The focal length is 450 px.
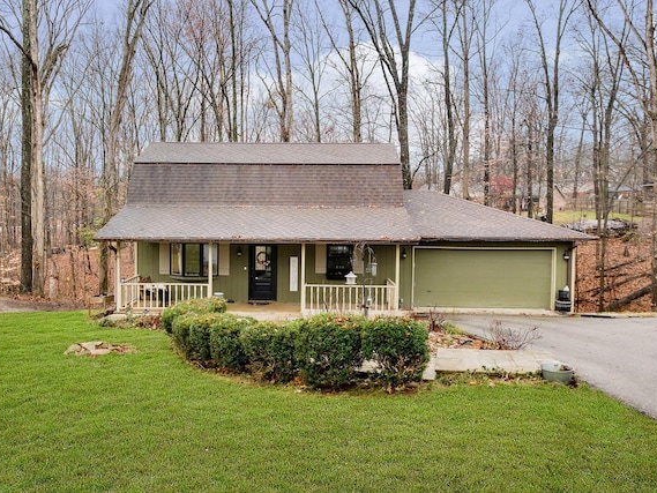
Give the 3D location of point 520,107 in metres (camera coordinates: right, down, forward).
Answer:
(11.44, -8.28, 27.06)

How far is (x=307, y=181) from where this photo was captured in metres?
14.8

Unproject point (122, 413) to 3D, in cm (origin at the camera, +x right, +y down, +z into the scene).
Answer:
(-249, 203, 539)

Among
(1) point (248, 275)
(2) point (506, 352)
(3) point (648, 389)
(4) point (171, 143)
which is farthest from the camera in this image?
(4) point (171, 143)

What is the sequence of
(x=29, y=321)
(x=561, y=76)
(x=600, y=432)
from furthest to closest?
(x=561, y=76) > (x=29, y=321) > (x=600, y=432)

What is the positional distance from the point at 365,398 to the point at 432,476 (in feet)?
6.50

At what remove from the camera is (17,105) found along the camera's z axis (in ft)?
84.7

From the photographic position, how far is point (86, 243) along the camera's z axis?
866 inches

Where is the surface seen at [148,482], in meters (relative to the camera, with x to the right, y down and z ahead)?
(-1.62, 2.11, 4.00)

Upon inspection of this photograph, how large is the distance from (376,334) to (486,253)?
28.8ft

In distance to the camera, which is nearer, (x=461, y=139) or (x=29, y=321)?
(x=29, y=321)

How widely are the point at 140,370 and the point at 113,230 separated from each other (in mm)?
6657

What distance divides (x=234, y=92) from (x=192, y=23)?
3.90 meters

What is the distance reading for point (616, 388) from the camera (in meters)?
6.61

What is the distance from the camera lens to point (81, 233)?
19.0m

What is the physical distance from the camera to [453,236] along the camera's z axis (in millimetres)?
13435

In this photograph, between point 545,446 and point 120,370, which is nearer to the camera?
point 545,446

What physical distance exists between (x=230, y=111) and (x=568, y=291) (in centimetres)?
1860

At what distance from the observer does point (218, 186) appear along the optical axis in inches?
580

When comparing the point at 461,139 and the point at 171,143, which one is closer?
the point at 171,143

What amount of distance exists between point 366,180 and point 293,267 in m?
3.75

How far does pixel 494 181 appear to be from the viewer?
27.5 meters

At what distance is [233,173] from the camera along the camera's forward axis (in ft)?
48.9
